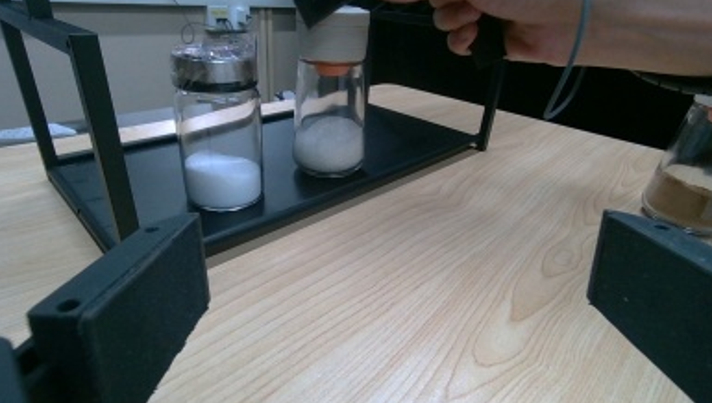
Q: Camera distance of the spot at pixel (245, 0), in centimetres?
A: Roughly 176.3 cm
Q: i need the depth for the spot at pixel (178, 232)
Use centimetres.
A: Roughly 8.0 cm
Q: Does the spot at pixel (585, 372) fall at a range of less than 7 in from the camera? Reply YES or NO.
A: NO
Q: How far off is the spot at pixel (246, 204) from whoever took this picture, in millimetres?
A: Roughly 358 mm
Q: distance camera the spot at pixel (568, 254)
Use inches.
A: Roughly 13.3 in
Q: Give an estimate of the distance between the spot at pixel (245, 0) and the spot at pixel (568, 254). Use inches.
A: Roughly 71.9 in
